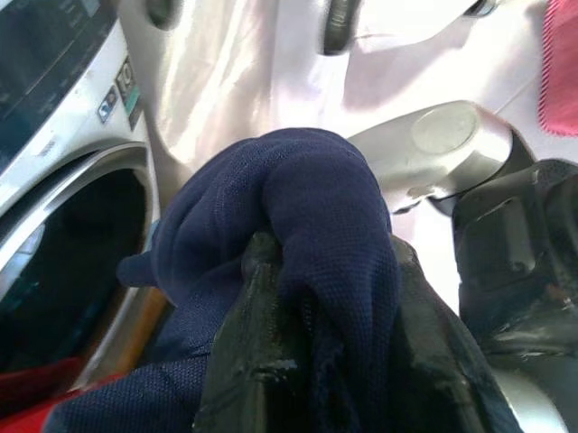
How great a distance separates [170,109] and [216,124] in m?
0.073

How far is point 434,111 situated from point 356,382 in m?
0.282

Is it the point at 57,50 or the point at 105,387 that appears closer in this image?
the point at 105,387

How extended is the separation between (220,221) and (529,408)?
0.539 feet

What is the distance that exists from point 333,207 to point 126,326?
0.693 metres

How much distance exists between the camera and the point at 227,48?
44.9cm

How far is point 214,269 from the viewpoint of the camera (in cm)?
10.5

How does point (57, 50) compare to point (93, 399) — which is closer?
point (93, 399)

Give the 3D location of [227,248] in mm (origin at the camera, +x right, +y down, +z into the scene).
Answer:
(-18, 9, 104)

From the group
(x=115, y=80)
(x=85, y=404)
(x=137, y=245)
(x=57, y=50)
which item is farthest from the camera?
(x=137, y=245)

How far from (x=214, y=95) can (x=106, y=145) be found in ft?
0.519

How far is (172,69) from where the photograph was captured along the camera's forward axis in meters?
0.498

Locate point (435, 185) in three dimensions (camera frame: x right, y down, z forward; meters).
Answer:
(0.116, -0.025, 0.288)

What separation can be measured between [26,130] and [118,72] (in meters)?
0.147

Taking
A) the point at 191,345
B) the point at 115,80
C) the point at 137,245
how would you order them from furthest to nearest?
the point at 137,245 → the point at 115,80 → the point at 191,345

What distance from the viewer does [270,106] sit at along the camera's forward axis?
48.6cm

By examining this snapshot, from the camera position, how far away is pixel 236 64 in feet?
1.510

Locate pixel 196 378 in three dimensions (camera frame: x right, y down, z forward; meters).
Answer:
(-0.019, 0.033, 0.074)

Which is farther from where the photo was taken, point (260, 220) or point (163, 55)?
point (163, 55)

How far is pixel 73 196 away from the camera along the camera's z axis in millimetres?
389

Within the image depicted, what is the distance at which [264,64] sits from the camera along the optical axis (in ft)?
1.463

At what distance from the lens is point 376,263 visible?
60 millimetres

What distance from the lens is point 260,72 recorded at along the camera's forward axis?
45.6cm
